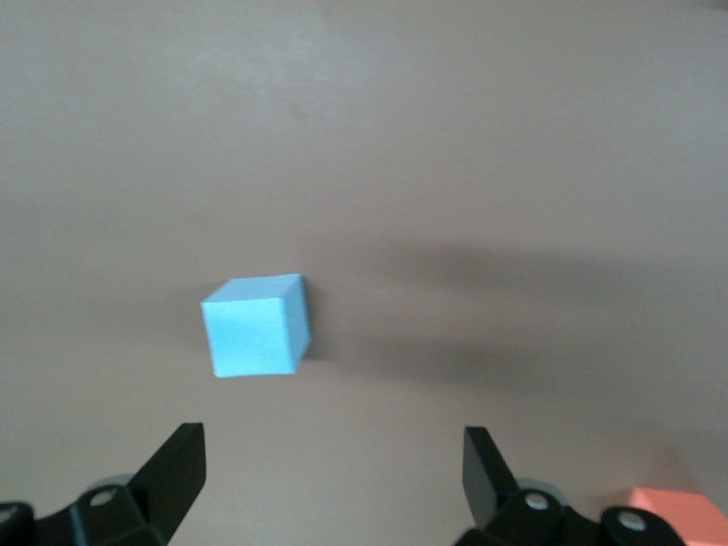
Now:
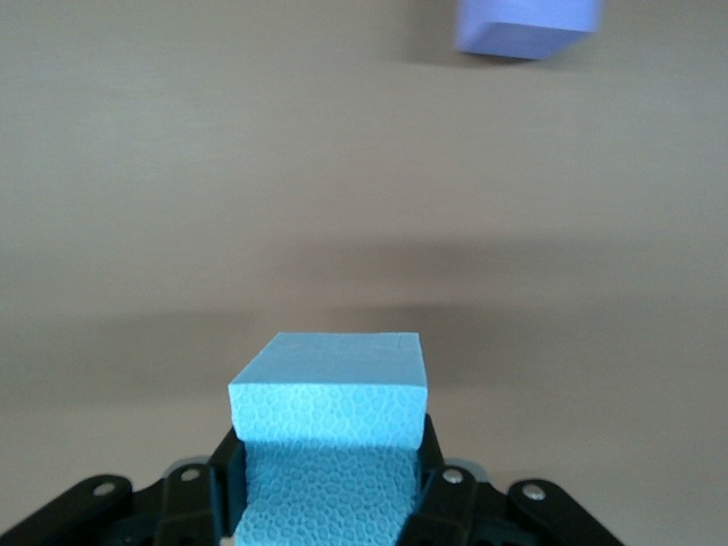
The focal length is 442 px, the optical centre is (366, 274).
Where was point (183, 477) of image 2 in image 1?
on the gripper
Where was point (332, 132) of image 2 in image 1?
[633, 68]
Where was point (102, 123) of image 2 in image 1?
[427, 41]
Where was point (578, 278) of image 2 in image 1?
out of view
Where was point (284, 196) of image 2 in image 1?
[573, 126]
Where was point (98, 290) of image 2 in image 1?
[387, 194]
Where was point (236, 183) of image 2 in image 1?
[531, 109]
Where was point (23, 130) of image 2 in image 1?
[359, 42]
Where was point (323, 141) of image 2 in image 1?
[622, 77]
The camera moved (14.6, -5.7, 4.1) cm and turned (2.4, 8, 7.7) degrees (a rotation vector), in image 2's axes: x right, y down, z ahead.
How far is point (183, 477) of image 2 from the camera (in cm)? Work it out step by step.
Match in image 1: it moves with the camera, so can't triangulate
Estimated depth ≈ 11.3 cm
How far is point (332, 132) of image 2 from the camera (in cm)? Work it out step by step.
Match in image 1: (633, 68)
Lens distortion: small
Corrected for the turn = (633, 68) rotated by (-2.4, -8, -7.7) degrees = (525, 76)
Parallax in x = 525 − 332 = 193 px
Pixels from centre = 525 − 366 = 159 px
Depth = (focal length × move right − pixels from centre × move ahead) ÷ parallax = (442 × 14.6 − 159 × 4.1) ÷ 193 = (6453.2 − 651.9) ÷ 193 = 5801.3 ÷ 193 = 30.1 cm
